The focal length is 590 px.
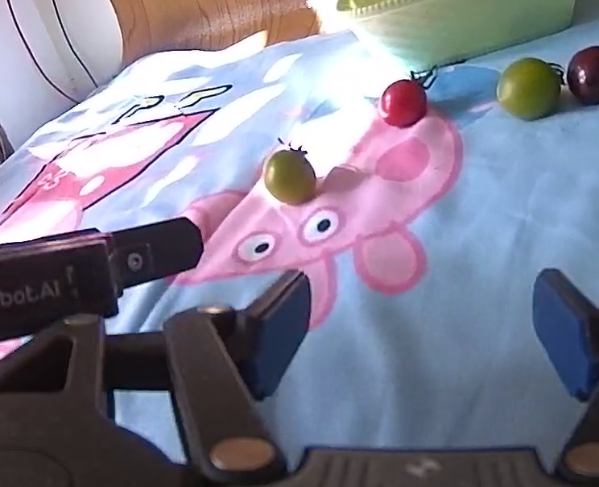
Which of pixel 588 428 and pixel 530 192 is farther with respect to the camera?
pixel 530 192

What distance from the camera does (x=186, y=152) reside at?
0.413 meters

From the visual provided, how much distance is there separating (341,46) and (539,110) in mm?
244

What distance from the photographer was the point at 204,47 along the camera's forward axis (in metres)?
0.670

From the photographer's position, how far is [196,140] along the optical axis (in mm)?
426

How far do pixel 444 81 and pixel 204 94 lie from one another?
0.263 metres

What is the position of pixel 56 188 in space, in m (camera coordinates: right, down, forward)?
(-0.206, -0.039, 0.477)

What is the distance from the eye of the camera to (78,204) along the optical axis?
16.50 inches

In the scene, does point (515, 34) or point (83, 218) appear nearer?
point (515, 34)

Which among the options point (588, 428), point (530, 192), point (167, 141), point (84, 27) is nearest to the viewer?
point (588, 428)

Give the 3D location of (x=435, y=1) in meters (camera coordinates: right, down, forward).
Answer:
(0.078, -0.143, 0.330)

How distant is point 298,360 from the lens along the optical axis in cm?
20.6

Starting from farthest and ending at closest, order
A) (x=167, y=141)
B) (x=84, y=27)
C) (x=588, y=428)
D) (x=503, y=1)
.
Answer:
(x=84, y=27), (x=167, y=141), (x=503, y=1), (x=588, y=428)

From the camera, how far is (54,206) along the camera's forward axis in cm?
44.2

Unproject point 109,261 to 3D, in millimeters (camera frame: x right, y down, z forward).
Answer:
(-53, 6, 160)

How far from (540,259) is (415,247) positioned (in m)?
0.051

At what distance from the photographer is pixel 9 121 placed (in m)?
0.771

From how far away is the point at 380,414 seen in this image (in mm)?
173

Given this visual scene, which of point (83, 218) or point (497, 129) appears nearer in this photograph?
point (497, 129)

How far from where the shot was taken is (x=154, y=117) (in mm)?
532

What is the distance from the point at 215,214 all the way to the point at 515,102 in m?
0.160

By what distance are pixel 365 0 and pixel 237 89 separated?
0.134 m

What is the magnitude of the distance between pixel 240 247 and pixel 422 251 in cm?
9.5
